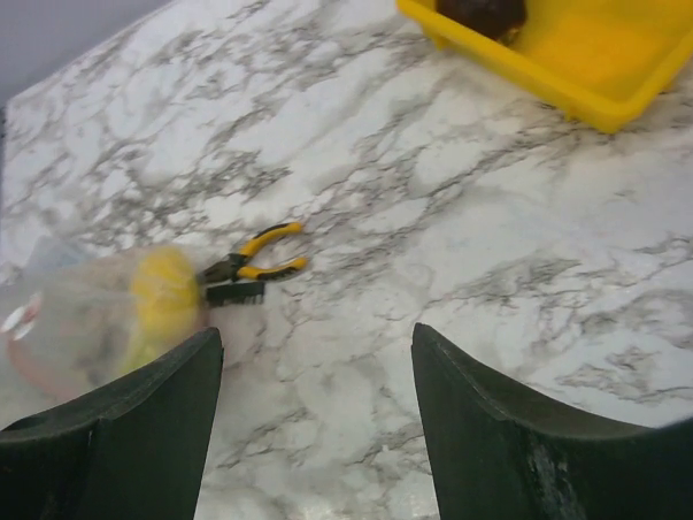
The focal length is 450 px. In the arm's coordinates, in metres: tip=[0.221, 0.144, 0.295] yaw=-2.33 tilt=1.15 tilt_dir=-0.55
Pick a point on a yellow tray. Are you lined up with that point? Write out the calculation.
Yellow tray: pixel (598, 58)
Going straight down, the gripper lands at: (464, 366)
Error right in the image ≈ 0.139 m
Error up in the image ≈ 0.264 m
Image right, in the arm's axes = (cos(yaw), sin(yaw)) = (cos(-2.33), sin(-2.33)) = (-0.688, -0.725)
Image up, in the arm's axes = (-sin(yaw), cos(yaw)) = (0.725, -0.688)
Move = error right × image right + error up × image up = 0.139 × (-0.688, -0.725) + 0.264 × (0.725, -0.688) = (0.096, -0.282) m
Goal = tip + move = (0.221, 0.144) + (0.096, -0.282) = (0.317, -0.138) m
Distance to move = √(0.096² + (-0.282)²) = 0.298 m
Lined up (within 0.02 m)? 0.298 ≥ 0.02, so no
